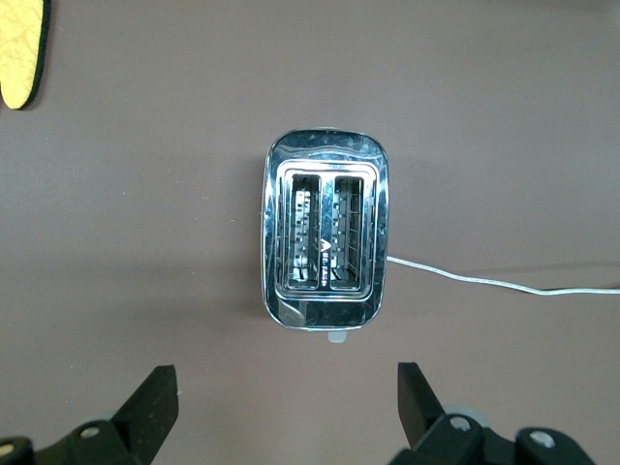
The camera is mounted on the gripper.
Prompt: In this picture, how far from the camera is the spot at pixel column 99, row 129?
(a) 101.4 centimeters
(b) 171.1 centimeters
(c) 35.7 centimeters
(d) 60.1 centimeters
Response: (d)

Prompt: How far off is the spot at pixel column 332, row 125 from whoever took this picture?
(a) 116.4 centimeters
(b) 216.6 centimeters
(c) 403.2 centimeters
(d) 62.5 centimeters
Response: (d)

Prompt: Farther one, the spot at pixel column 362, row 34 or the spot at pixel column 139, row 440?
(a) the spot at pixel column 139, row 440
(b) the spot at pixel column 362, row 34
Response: (b)

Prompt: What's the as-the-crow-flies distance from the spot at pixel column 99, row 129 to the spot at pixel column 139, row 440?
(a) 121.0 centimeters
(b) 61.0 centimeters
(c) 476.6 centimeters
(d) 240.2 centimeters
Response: (b)

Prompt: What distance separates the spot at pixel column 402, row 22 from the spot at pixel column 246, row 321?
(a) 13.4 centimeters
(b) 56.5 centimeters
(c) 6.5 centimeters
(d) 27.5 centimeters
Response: (b)

